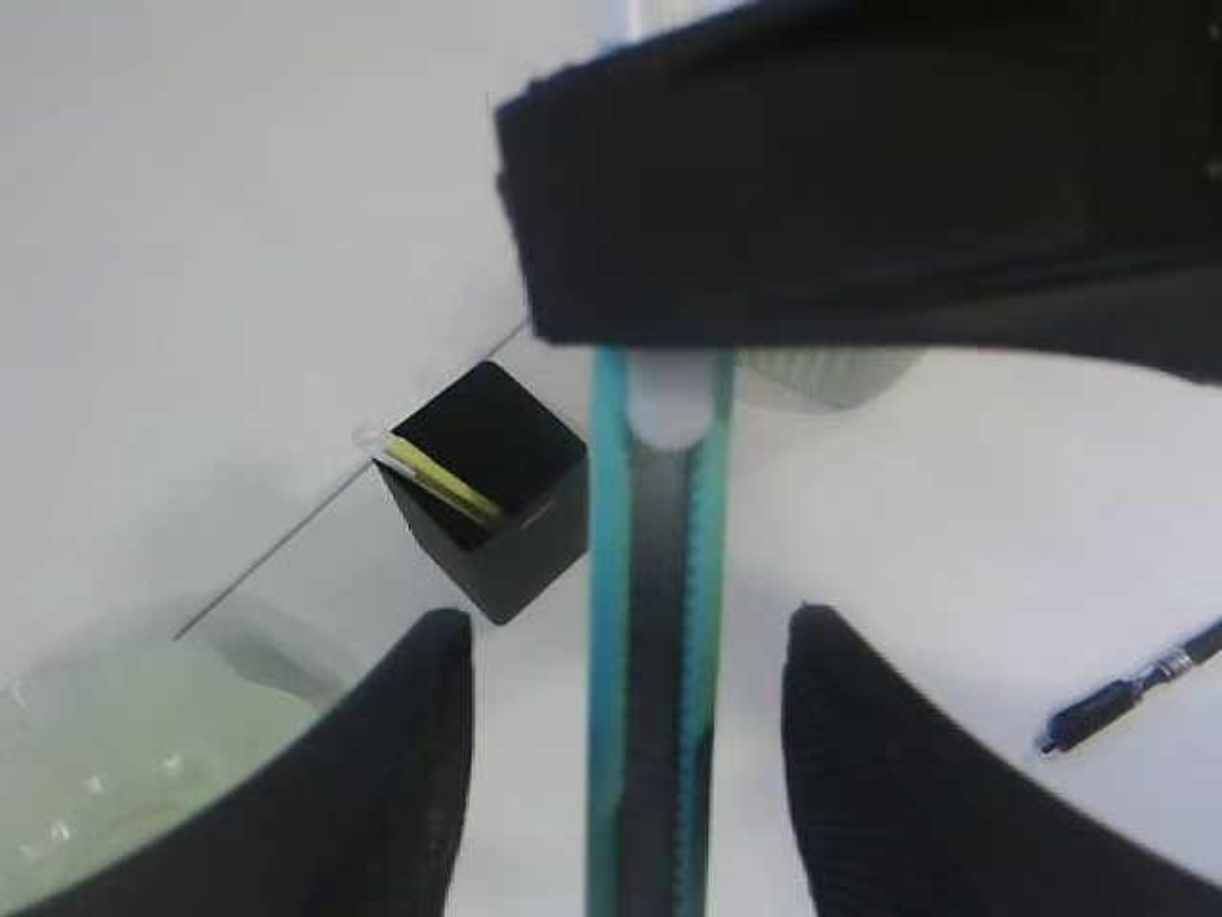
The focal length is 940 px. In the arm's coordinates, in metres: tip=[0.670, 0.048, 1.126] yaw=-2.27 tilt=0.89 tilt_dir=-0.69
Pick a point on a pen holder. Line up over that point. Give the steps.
Pen holder: at (487, 488)
Spot straight below the gripper: (633, 892)
Error right in the image ≈ -0.081 m
Error up in the image ≈ 0.201 m
Image right, in the arm's axes = (cos(yaw), sin(yaw)) = (cos(-2.27), sin(-2.27)) = (-0.644, -0.765)
Image up, in the arm's axes = (-sin(yaw), cos(yaw)) = (0.765, -0.644)
Move = error right × image right + error up × image up = -0.081 × (-0.644, -0.765) + 0.201 × (0.765, -0.644) = (0.206, -0.067) m
Target = tip + move = (0.670, 0.048) + (0.206, -0.067) = (0.876, -0.019) m
Length of the move = √(0.206² + (-0.067)²) = 0.217 m
Lined up already (within 0.02 m)? 0.217 ≥ 0.02, so no
